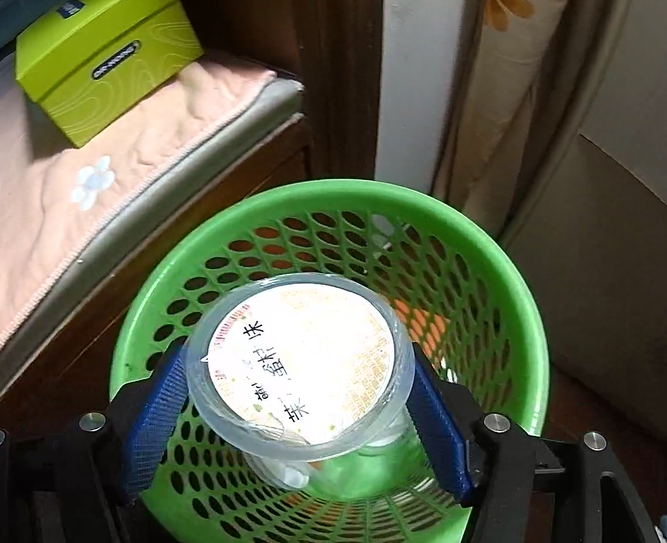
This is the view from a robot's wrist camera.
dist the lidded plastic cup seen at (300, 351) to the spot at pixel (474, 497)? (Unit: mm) Just about 63 millimeters.
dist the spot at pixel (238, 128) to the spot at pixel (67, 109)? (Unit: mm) Just about 140 millimeters.
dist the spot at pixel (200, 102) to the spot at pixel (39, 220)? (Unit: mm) Just about 148 millimeters.
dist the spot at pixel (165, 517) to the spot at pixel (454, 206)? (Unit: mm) Just about 750 millimeters.
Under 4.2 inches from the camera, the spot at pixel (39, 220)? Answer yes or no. No.
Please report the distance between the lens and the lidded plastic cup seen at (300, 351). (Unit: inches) Close to 4.2 inches.
